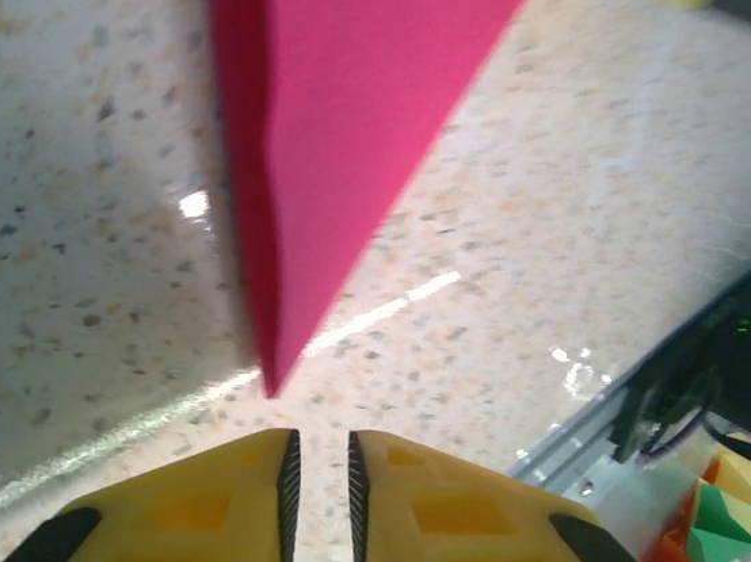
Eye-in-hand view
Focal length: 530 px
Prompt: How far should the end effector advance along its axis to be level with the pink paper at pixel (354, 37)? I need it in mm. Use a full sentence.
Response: Counting only the direction the gripper points, the pink paper at pixel (354, 37) is ahead of the jaw tips by 28 millimeters.

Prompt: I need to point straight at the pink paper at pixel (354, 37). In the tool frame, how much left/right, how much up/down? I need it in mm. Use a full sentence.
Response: It's 4 millimeters right and 66 millimeters up in the gripper's frame.

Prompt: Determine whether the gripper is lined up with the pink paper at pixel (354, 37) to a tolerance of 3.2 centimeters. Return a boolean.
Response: False

